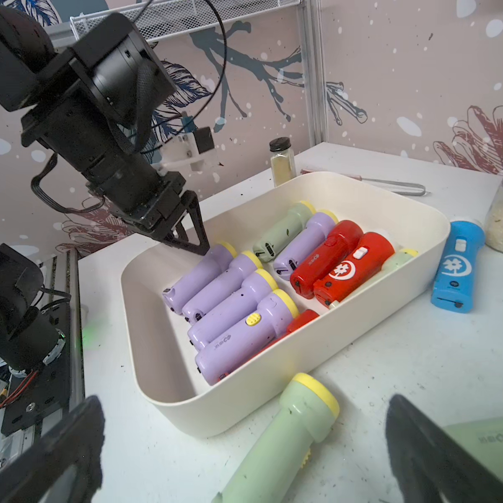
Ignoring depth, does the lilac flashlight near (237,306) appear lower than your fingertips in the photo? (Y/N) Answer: N
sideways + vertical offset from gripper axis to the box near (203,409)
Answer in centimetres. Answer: 3.5 cm to the left, 12.4 cm down
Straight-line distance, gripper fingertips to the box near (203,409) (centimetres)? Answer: 15.6 cm
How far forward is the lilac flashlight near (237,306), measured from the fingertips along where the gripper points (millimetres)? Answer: 212 mm
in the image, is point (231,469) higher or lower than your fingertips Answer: lower
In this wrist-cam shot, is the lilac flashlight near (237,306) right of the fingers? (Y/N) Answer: N
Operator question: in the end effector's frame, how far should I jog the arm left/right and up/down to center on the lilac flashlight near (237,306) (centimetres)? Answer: 1.1 cm to the left, 12.1 cm down
